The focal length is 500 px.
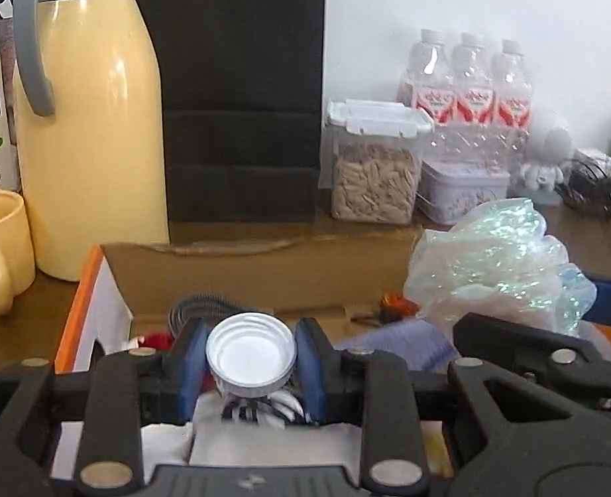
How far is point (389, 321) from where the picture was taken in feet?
1.315

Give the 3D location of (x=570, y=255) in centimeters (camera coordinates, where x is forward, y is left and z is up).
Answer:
(53.3, -31.9, -1.3)

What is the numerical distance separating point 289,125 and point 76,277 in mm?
277

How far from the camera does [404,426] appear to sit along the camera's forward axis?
0.255 ft

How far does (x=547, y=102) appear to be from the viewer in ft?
2.259

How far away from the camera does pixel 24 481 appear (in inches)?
2.09

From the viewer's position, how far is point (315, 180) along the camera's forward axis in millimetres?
562

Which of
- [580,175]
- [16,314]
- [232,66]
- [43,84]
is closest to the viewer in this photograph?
[43,84]

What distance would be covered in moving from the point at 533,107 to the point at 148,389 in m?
0.736

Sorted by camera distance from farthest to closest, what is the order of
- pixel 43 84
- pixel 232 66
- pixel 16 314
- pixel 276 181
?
pixel 276 181, pixel 232 66, pixel 16 314, pixel 43 84

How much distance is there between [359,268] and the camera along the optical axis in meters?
0.398

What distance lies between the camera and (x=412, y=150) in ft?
1.780

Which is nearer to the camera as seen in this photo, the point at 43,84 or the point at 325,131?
the point at 43,84

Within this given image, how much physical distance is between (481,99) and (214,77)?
359 mm

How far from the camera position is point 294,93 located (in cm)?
51.8

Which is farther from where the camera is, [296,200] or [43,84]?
[296,200]

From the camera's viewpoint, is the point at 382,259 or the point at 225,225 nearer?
the point at 382,259

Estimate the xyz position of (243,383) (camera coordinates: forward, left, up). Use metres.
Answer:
(0.137, 0.017, -0.039)

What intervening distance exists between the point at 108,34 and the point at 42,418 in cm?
35.9

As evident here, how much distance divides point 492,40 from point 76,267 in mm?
616

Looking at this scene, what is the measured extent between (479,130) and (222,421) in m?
0.541

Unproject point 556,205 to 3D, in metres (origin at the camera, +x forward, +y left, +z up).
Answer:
(0.682, -0.385, 0.058)

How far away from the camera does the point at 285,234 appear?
1.807 ft
